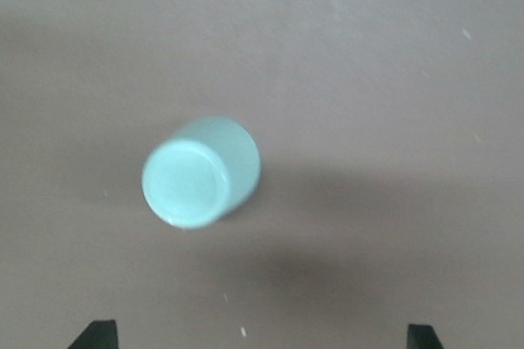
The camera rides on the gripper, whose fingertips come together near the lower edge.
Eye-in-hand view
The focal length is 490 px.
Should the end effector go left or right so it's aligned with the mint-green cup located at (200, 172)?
Confirmed: left.
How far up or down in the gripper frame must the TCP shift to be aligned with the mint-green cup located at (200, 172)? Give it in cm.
Move 3.4cm up.
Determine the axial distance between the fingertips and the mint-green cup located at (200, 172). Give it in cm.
Around 14.4cm to go.
